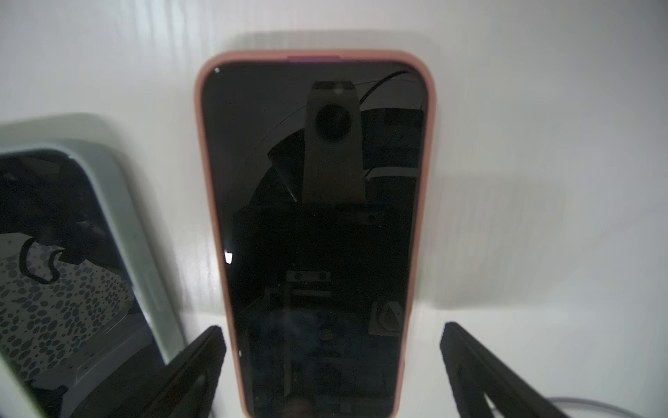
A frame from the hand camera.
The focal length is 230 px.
Q: What is the two-direction offset between the gripper axis and the pink phone near x=314, y=181 in m? Use signs: + is right and down.
A: [-0.007, -0.058]
Q: Determine the axial distance between the fingertips and the pink phone near x=314, y=181. Report lengths in m.
A: 0.014
